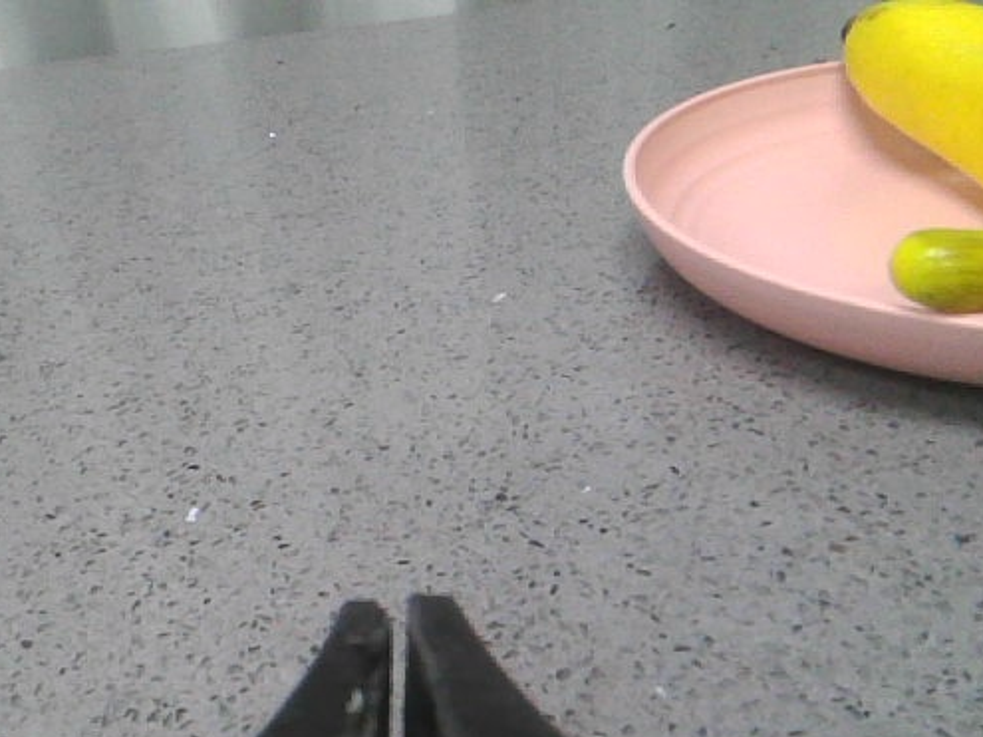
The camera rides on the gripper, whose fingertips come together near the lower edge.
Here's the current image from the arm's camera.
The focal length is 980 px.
Find: distance between gripper tips and the plate seen at (771, 187).
1) 395mm 2) 267mm
2)
